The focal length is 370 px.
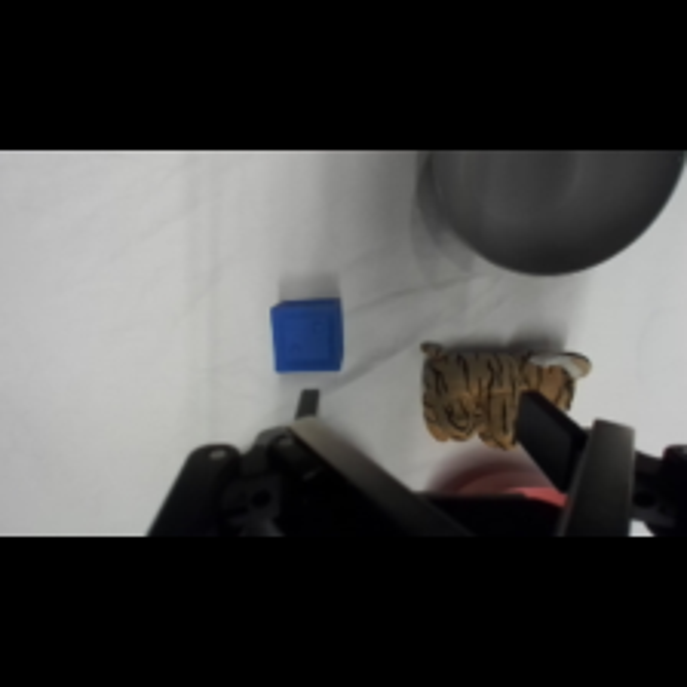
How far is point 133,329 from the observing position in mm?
358

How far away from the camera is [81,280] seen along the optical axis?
1.144 feet

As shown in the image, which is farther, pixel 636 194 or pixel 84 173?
pixel 84 173

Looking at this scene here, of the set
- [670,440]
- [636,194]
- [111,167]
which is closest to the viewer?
[636,194]

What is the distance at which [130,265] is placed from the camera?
34.4cm

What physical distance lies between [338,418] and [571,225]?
0.886 ft

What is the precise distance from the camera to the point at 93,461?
39.3 cm

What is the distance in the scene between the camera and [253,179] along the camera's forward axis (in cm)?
32.5

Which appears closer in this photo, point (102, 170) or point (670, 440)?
point (102, 170)

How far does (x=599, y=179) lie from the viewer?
0.305 metres

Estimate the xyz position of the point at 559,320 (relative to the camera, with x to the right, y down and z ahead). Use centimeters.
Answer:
(20.0, -2.6, 34.5)

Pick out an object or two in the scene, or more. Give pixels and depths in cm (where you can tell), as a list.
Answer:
- pink bowl (498, 492)
- blue cube (308, 335): 30.7 cm

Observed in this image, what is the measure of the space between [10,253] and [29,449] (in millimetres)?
203

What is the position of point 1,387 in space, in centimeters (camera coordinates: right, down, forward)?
(-34.8, 4.0, 37.6)

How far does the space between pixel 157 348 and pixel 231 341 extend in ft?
0.240

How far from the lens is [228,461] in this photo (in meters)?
0.098

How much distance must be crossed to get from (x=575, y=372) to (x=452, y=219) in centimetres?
16.2

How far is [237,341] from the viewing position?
0.358m
